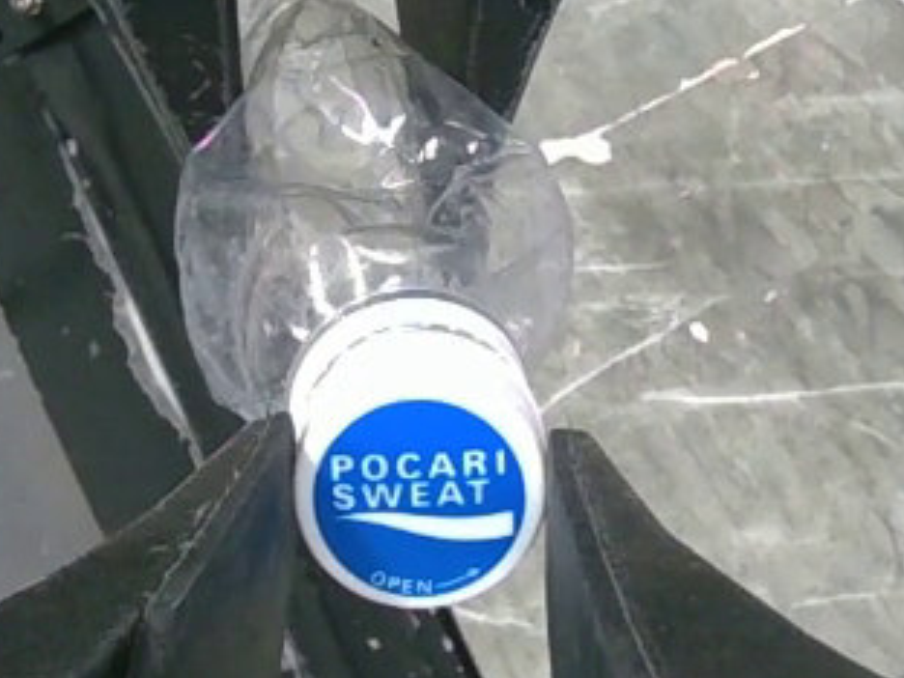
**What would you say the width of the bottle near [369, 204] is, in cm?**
6.0 cm

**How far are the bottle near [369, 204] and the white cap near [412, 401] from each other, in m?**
0.060 m

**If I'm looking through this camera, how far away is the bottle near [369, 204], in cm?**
19.5 cm

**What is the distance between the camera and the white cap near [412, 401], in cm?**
14.1 cm

